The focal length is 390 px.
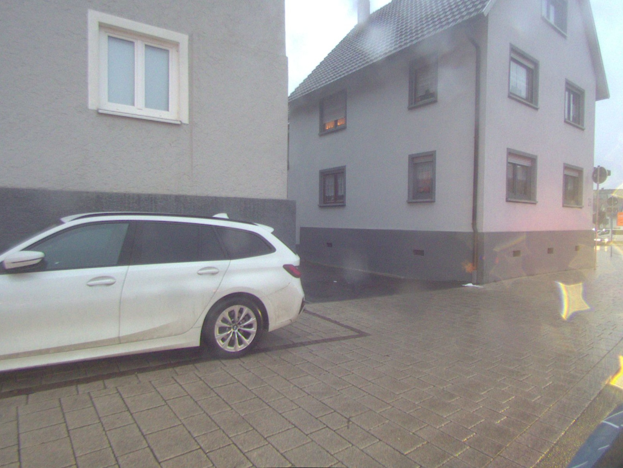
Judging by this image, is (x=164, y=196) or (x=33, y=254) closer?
(x=33, y=254)

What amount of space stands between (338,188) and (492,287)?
728cm

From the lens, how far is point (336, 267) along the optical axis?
1311 cm

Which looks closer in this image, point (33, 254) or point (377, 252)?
point (33, 254)

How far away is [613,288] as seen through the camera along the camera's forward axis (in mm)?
9872

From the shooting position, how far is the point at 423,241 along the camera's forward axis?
37.7 feet

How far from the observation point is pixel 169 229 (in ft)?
12.6

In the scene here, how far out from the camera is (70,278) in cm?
324

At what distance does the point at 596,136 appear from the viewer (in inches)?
589

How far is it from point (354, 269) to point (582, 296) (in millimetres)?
6305

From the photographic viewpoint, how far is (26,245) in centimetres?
318

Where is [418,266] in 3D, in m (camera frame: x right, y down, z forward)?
(3.20, 0.93, 11.63)

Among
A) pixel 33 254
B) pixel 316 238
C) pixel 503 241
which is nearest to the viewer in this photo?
pixel 33 254

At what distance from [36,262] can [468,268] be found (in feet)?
31.8

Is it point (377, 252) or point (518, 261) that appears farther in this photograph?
point (377, 252)

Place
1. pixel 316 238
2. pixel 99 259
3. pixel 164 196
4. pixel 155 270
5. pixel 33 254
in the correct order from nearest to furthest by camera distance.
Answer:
pixel 33 254, pixel 99 259, pixel 155 270, pixel 164 196, pixel 316 238

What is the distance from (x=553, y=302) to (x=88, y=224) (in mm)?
8131

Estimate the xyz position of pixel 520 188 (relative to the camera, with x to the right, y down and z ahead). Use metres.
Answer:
(6.15, -1.29, 11.53)

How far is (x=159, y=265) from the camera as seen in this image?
3.65 metres

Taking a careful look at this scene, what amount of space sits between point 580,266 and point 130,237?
606 inches

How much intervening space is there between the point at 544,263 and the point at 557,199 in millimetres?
2206

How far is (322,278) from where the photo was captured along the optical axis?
35.2 feet

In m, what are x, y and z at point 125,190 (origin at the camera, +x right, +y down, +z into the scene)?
(-2.63, -0.59, 5.42)
